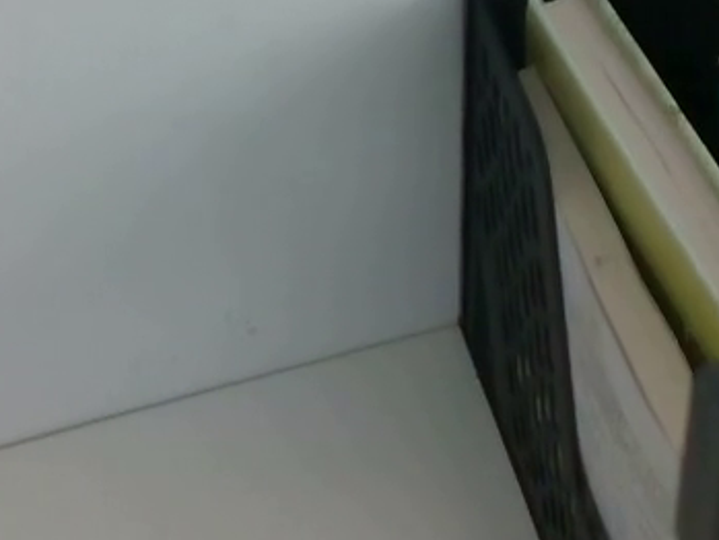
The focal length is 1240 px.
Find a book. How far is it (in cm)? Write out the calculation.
Location: (678, 213)
Edges: (617, 215), (710, 154)
Size in pixels = √((710 - 617)² + (215 - 154)²) = 111 px
Actual size ≈ 3.7 cm
Depth = focal length · actual size / size in pixels = 1240 · 3.7 / 111 = 41.3 cm
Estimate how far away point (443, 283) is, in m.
0.65
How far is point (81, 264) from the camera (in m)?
0.55
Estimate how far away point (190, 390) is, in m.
0.67
